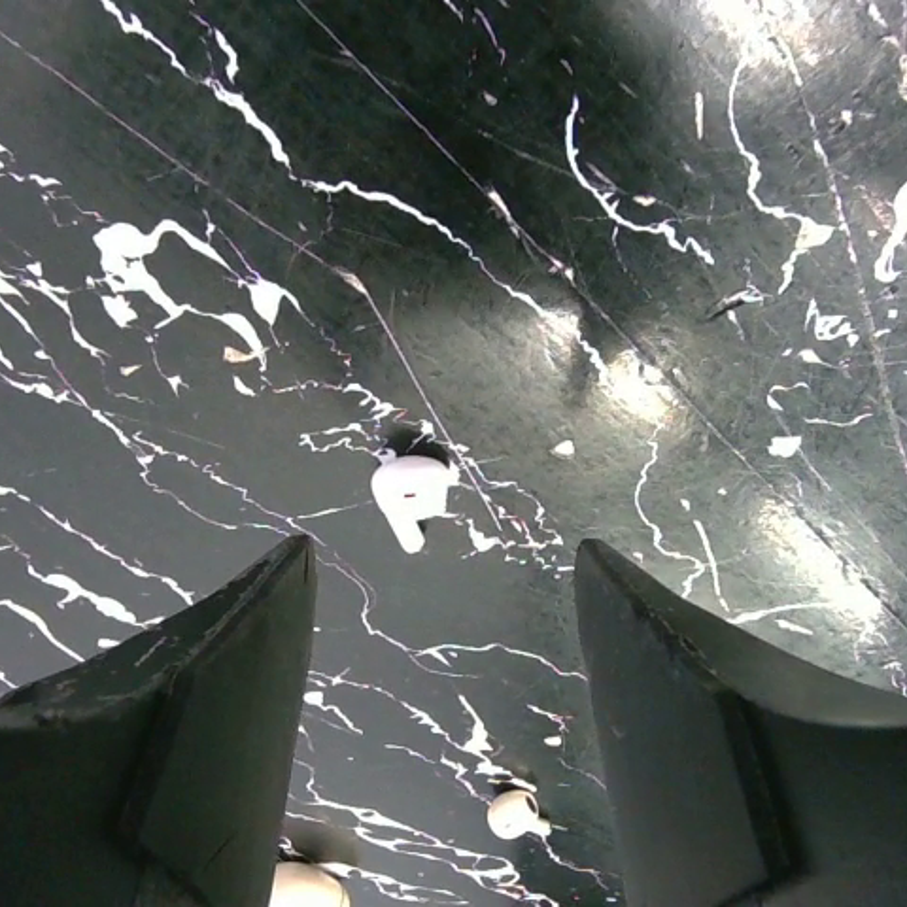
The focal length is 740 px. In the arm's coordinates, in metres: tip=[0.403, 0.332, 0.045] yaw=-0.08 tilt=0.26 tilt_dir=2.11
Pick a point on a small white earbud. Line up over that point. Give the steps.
Small white earbud: pixel (514, 817)
Where the gripper would land: (464, 454)
Error right in the picture ≈ 0.020 m
Error up in the picture ≈ -0.164 m
Picture right, in the arm's axes = (cos(yaw), sin(yaw)) = (cos(-0.08), sin(-0.08)) = (0.997, -0.080)
Picture up, in the arm's axes = (-sin(yaw), cos(yaw)) = (0.080, 0.997)
Move = error right · picture right + error up · picture up = 0.020 · (0.997, -0.080) + (-0.164) · (0.080, 0.997) = (0.007, -0.165) m
New position = tip + move = (0.403, 0.332) + (0.007, -0.165) = (0.410, 0.167) m
Length of the move = √(0.007² + (-0.165)²) = 0.165 m
Lined up to begin with (within 0.02 m)? 0.165 ≥ 0.02, so no
